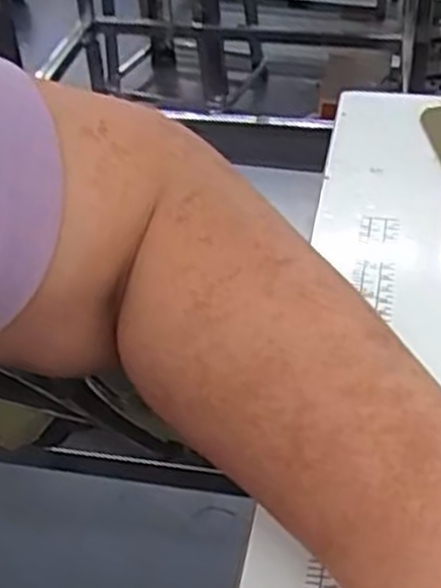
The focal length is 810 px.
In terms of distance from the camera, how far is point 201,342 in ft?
0.880

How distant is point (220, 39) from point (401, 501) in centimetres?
206.7

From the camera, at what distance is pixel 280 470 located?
25.3cm

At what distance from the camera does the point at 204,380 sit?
0.268 m

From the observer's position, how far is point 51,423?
2.323 feet

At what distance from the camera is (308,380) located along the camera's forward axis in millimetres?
251

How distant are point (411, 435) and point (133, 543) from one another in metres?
1.018

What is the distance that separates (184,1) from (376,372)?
231.1 cm

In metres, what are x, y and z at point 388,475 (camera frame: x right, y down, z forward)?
(0.050, 0.054, 0.232)

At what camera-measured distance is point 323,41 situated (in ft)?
7.185

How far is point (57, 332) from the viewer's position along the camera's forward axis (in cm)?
29.3

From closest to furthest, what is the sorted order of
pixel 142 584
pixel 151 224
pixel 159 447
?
pixel 151 224 → pixel 159 447 → pixel 142 584

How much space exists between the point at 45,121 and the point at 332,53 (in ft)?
6.777

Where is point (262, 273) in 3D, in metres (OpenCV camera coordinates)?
(0.014, -0.006, 0.269)

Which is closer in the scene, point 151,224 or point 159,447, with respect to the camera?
point 151,224

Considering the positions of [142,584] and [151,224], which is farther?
[142,584]

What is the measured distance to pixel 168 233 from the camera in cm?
27.8

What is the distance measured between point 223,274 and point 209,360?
2.9 cm

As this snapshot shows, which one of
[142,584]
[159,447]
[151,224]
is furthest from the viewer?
[142,584]

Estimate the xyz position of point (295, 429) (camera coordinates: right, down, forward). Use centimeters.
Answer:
(2.3, 4.3, 25.0)

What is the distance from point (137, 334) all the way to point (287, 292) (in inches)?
2.33

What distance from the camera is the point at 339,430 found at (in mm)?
243
